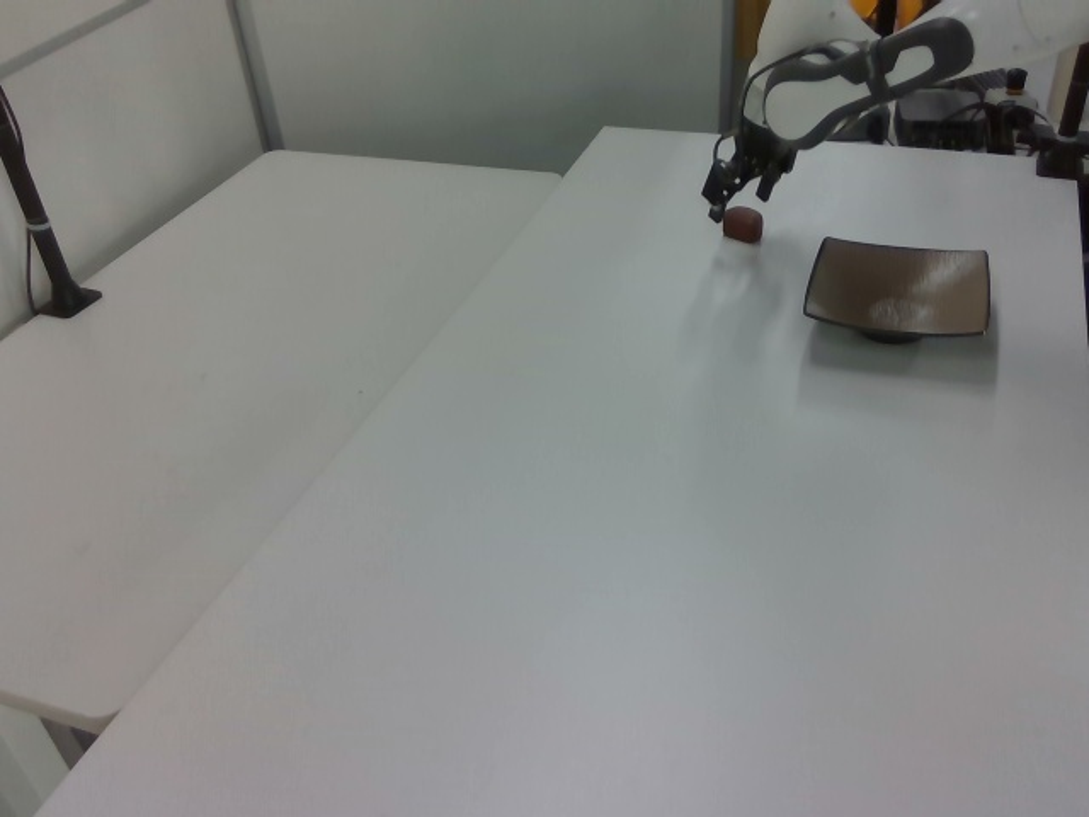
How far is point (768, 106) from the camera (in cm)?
121.9
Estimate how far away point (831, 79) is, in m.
1.15
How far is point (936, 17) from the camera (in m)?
1.06
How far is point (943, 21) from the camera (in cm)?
105.7
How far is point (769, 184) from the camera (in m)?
1.50
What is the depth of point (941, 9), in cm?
106.8
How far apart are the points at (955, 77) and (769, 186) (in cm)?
43.3
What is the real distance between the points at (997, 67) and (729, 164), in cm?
39.8
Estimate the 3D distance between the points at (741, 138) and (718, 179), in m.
0.06
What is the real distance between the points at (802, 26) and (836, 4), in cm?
4.4
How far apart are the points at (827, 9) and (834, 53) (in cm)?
5.8
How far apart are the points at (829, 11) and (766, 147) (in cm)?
20.4
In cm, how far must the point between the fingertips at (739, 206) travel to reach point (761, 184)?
4.8
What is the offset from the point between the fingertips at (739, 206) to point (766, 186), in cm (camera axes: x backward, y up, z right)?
0.0, 3.0, 4.0
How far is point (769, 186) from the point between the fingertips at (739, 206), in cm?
5.2
